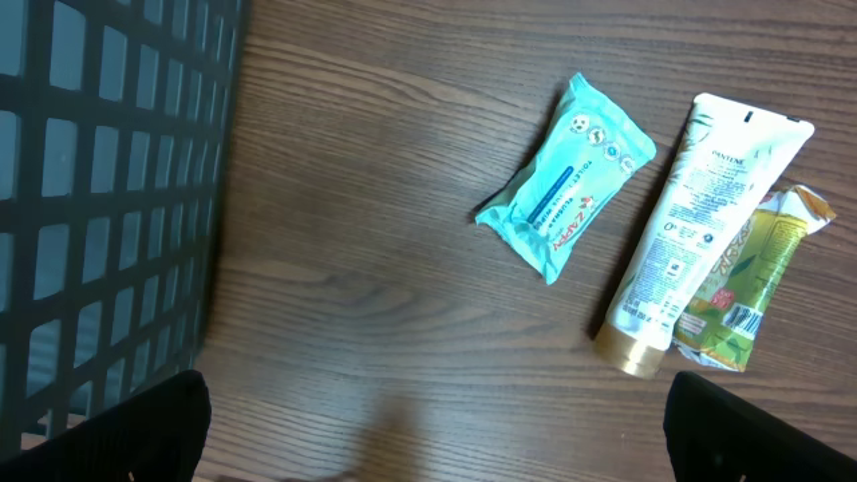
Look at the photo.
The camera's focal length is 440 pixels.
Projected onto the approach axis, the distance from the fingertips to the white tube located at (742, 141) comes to 9 in.
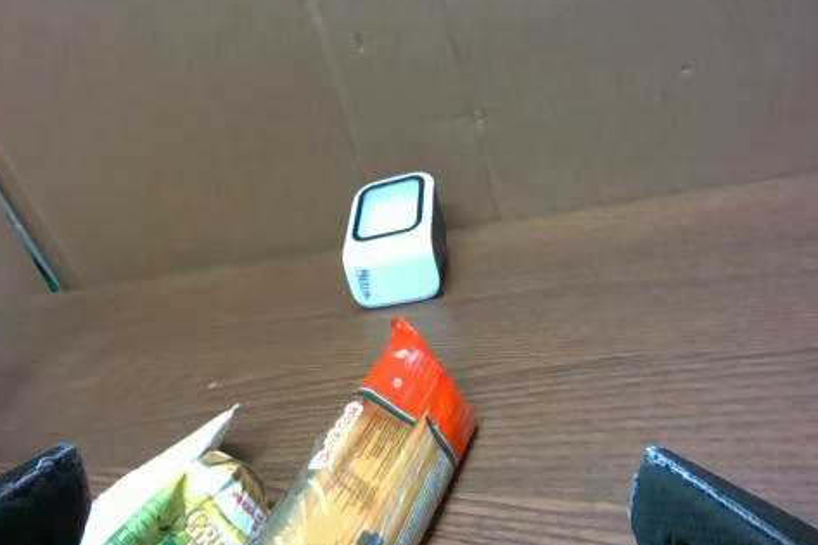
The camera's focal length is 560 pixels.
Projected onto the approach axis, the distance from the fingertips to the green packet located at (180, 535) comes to 6 in.
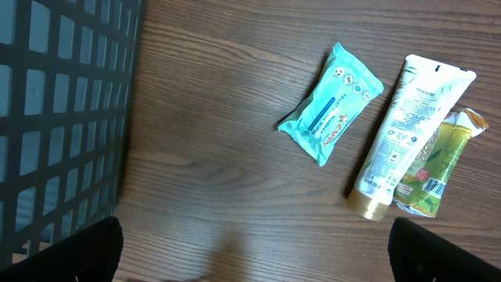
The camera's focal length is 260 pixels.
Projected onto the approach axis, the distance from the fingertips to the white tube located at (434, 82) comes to 9 in.
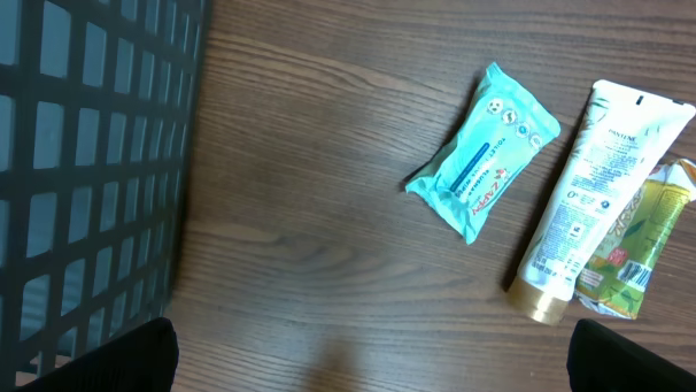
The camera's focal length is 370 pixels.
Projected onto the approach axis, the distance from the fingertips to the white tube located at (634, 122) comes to 9 in.
